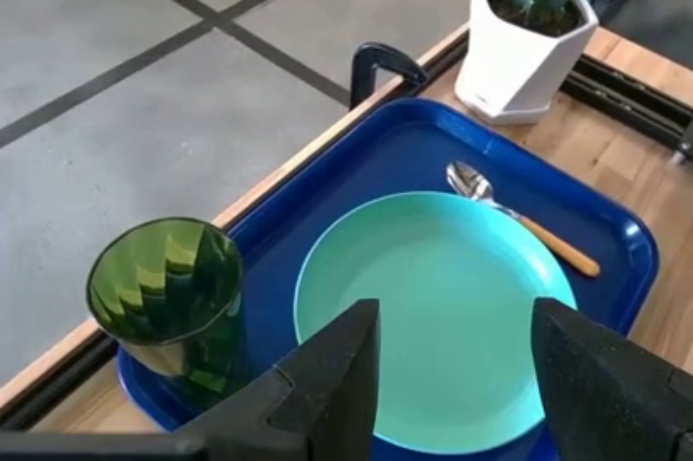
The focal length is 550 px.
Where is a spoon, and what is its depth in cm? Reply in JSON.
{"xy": [467, 181], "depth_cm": 60.4}
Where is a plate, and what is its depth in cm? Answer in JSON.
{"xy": [430, 252], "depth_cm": 55.1}
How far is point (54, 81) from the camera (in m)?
1.889
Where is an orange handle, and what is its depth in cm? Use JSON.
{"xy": [567, 252], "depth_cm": 56.8}
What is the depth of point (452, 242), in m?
0.559
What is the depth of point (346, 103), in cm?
199.9
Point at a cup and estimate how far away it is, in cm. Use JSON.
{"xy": [165, 275], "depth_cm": 36.8}
